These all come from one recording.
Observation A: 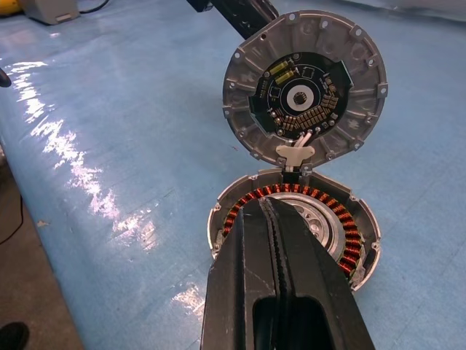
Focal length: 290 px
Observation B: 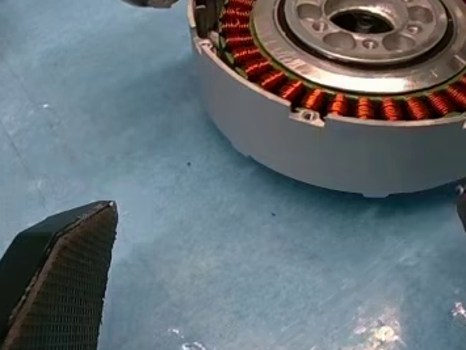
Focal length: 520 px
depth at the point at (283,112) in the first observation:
18 centimeters
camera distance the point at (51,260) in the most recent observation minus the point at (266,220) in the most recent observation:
-5 centimeters
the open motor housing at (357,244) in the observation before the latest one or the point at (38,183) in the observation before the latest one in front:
the open motor housing at (357,244) in the observation before the latest one
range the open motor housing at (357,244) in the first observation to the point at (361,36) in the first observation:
11 centimeters
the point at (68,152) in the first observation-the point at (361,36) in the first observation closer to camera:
the point at (361,36) in the first observation
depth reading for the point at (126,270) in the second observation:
12 centimeters
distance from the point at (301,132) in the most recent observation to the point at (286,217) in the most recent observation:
3 centimeters
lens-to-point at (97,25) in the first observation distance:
57 centimeters
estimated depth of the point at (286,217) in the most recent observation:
13 centimeters
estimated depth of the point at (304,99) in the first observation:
18 centimeters
